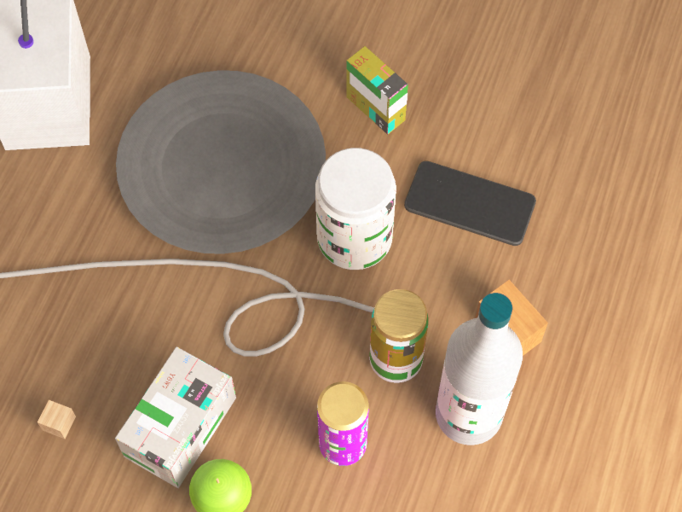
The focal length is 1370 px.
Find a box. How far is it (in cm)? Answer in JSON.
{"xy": [176, 416], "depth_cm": 147.2}
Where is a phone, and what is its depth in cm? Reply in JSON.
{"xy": [470, 203], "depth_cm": 165.1}
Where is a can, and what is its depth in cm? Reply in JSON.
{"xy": [343, 423], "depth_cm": 140.1}
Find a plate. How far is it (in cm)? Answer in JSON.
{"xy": [220, 161], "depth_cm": 168.0}
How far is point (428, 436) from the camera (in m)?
1.535
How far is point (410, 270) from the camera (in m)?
1.622
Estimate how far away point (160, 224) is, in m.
1.631
